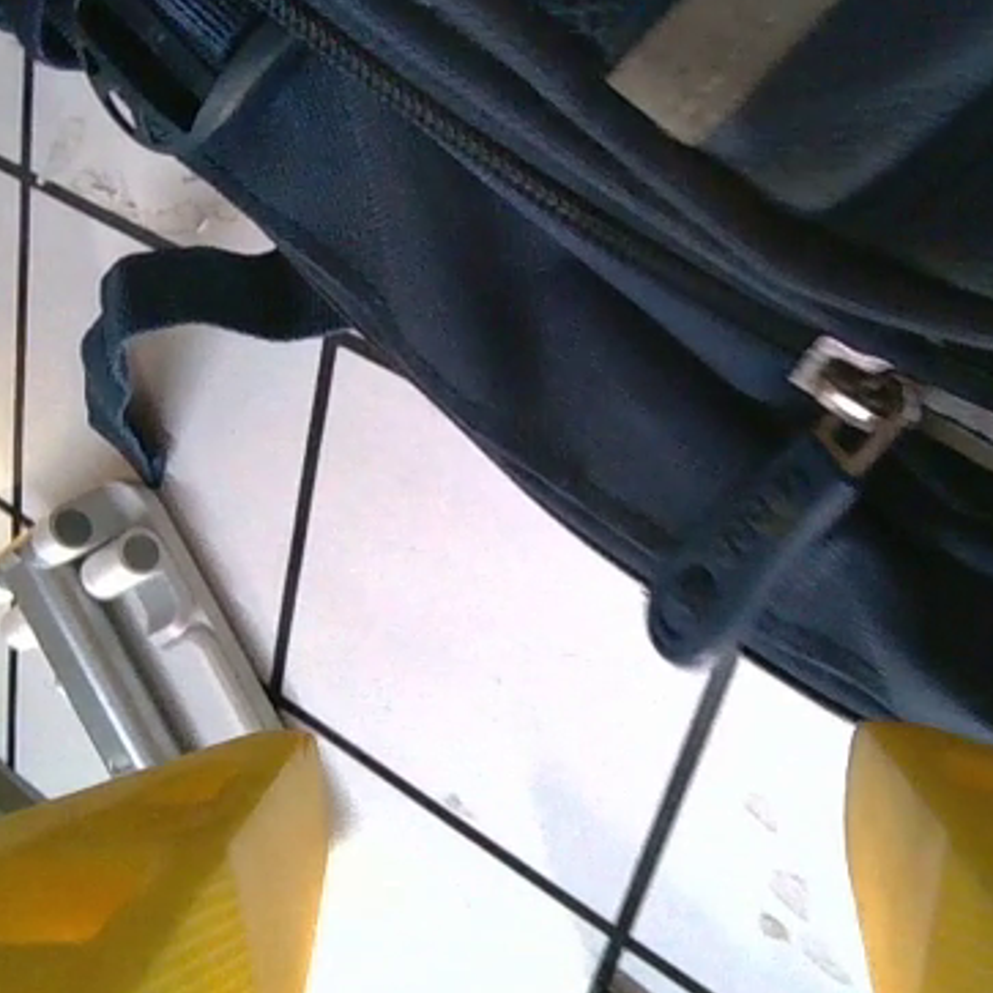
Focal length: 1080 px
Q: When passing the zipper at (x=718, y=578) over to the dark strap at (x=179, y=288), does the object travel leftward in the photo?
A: Yes
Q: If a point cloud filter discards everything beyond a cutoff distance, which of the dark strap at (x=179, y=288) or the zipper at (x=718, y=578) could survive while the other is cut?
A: The zipper
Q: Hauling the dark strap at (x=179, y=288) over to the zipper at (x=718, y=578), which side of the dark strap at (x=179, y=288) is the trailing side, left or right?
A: Left
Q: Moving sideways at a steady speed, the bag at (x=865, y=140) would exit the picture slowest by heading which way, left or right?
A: Left
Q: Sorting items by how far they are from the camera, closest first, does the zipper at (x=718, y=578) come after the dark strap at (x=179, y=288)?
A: No
